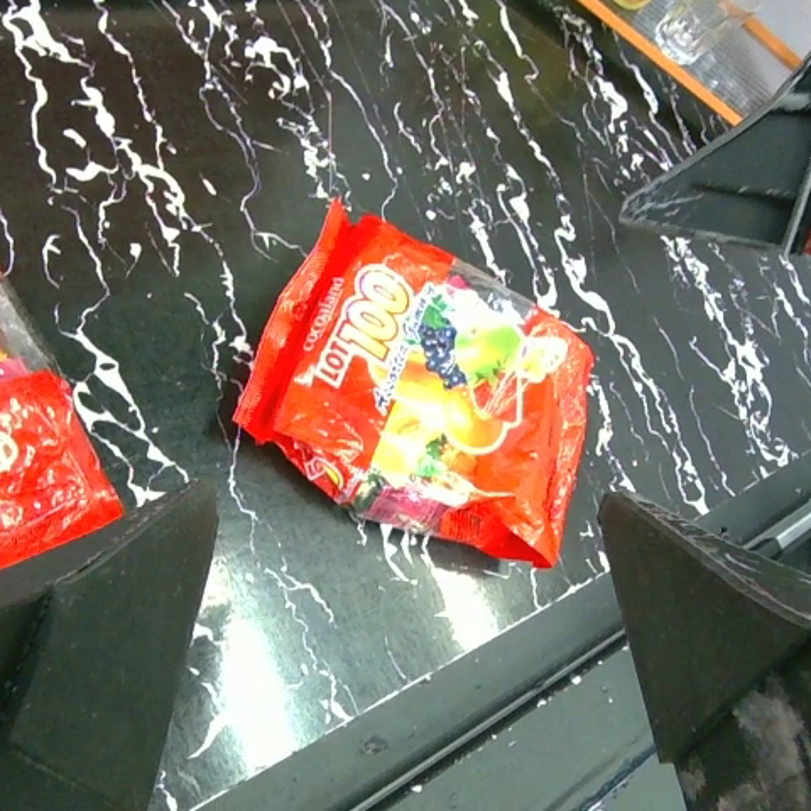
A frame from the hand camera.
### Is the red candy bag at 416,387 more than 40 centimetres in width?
no

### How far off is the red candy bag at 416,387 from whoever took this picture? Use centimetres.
approximately 32.1 centimetres

